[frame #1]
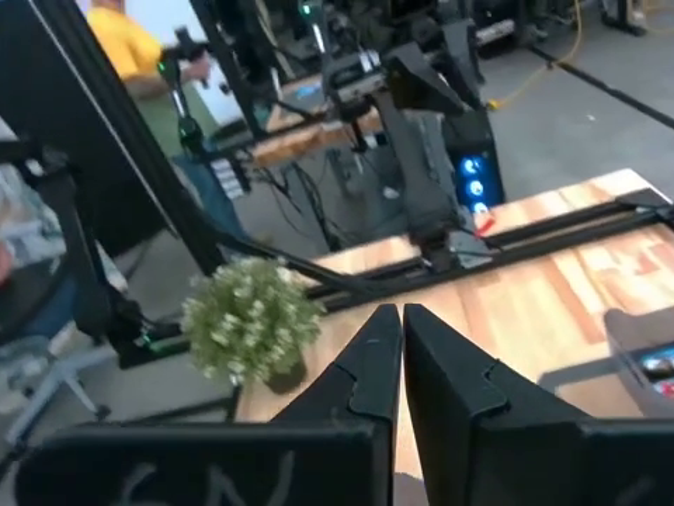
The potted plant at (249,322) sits 58.1 centimetres from the camera.
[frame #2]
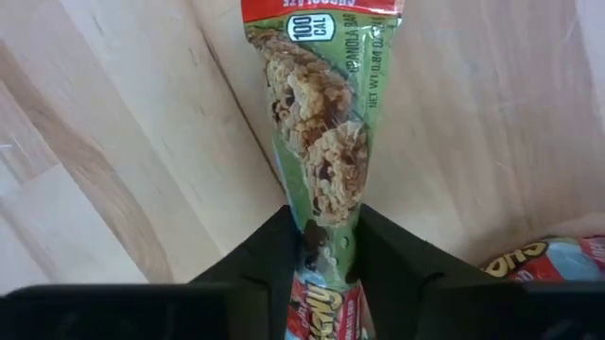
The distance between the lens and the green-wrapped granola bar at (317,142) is 7.3 centimetres.
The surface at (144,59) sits 10.1 centimetres from the camera.
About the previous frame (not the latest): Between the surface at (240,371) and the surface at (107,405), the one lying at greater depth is the surface at (107,405).
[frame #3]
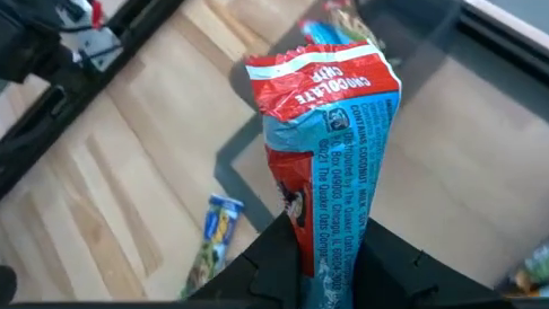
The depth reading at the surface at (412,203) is 34.0 centimetres.
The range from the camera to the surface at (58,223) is 51.9 centimetres.
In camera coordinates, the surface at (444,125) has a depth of 34.8 centimetres.
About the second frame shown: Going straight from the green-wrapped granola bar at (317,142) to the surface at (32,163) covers 12.9 centimetres.
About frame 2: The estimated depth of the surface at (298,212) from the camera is 8.3 centimetres.
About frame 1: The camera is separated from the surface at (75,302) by 80.6 centimetres.
